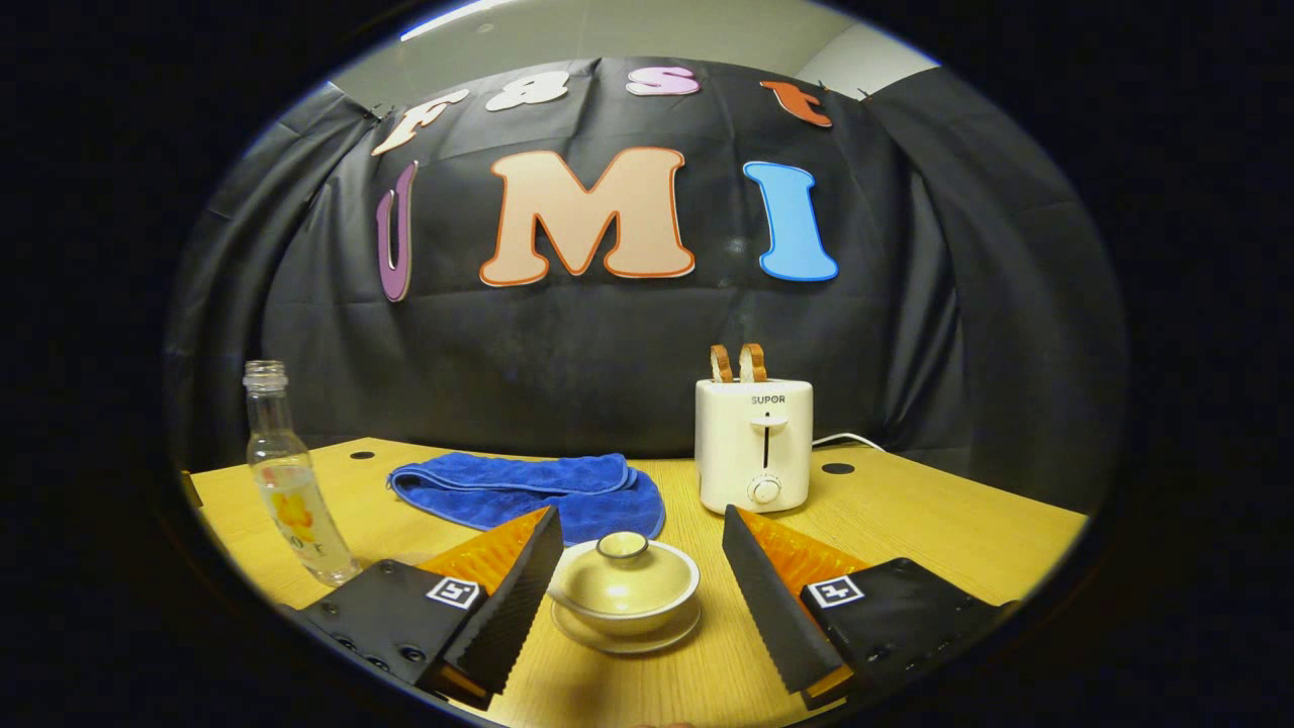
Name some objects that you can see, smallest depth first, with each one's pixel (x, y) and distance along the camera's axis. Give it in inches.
lidded ceramic bowl: [618, 583], 5.5 in
white toaster: [753, 440], 12.9 in
blue towel: [594, 497], 14.4 in
bread slice: [720, 361], 16.6 in
bread slice: [751, 356], 16.8 in
purple letter U: [394, 272], 19.0 in
orange letter M: [635, 189], 20.5 in
blue letter I: [796, 253], 21.2 in

